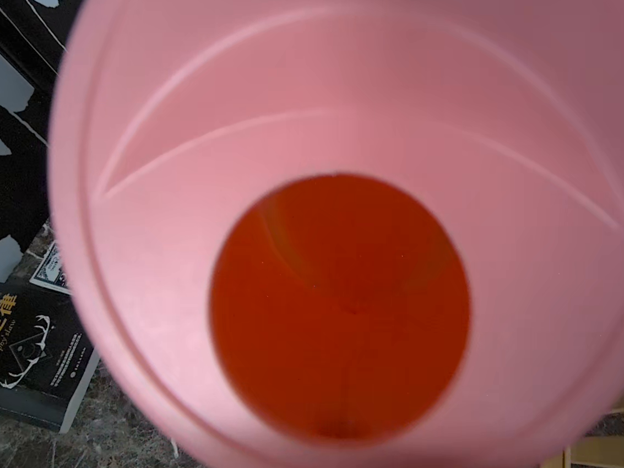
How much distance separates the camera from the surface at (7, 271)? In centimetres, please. The surface at (7, 271) appears at a camera distance of 61.7 centimetres.
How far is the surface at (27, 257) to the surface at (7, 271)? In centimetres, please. distance from the surface at (27, 257) to the surface at (7, 271) is roughly 5.5 centimetres
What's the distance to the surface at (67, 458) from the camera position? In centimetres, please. The surface at (67, 458) sits 45.1 centimetres from the camera.
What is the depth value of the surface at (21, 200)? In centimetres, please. Relative to the camera, the surface at (21, 200) sits at a depth of 61.5 centimetres.
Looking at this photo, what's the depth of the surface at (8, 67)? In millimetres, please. The surface at (8, 67) sits 564 millimetres from the camera.
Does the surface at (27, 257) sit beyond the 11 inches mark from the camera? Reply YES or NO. YES
